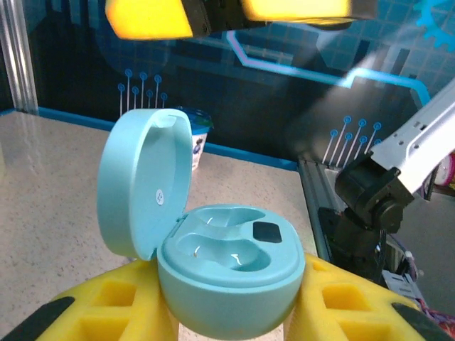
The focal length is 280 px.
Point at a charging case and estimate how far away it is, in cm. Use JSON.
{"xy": [229, 273], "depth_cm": 5.9}
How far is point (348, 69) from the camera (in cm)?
60.3
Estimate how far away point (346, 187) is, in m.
0.376
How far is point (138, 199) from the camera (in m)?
0.074
